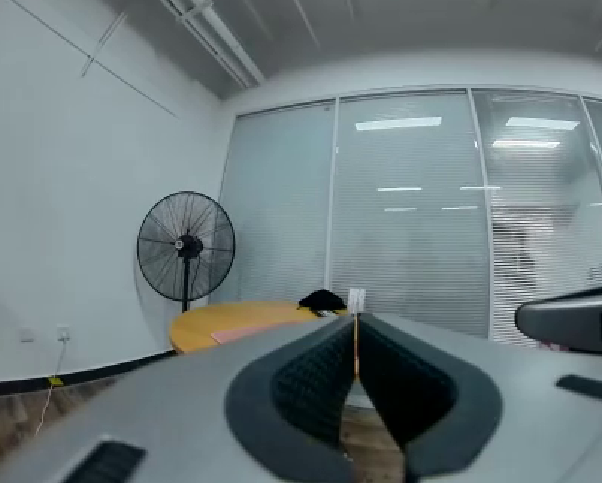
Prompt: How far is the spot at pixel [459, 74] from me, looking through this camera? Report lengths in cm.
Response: Roughly 117.1 cm.

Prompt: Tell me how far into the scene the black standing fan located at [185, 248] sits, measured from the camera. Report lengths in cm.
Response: The black standing fan located at [185, 248] sits about 155.0 cm away.

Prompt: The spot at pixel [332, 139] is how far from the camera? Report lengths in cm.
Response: The spot at pixel [332, 139] sits about 157.7 cm away.

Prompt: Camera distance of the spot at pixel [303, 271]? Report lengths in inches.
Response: Roughly 62.3 in.

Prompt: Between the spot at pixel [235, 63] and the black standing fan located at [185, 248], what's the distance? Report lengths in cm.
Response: roughly 162.4 cm

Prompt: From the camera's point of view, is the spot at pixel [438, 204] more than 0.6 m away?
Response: yes

